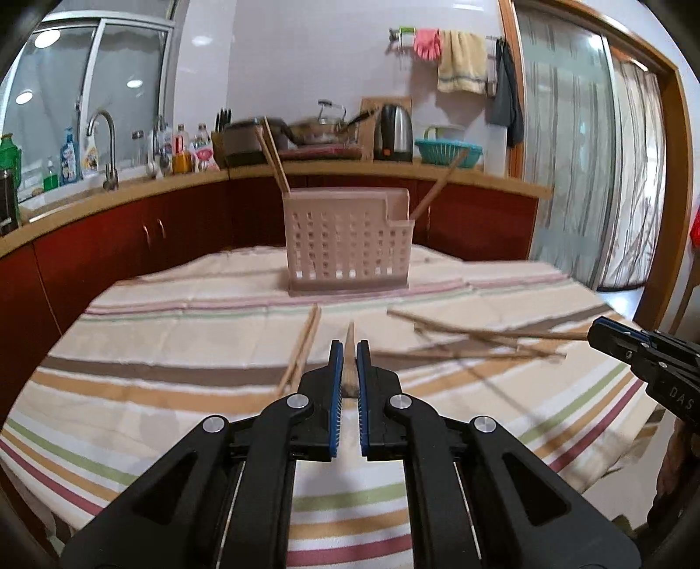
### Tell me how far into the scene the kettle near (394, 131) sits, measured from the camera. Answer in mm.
822 mm

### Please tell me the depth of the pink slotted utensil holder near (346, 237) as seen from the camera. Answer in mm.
359 mm

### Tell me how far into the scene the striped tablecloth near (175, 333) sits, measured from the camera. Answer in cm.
29.1 cm

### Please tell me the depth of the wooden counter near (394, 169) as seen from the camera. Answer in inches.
28.7 in

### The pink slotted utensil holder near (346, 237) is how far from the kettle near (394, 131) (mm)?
671 mm

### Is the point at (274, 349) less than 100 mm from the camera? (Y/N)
N

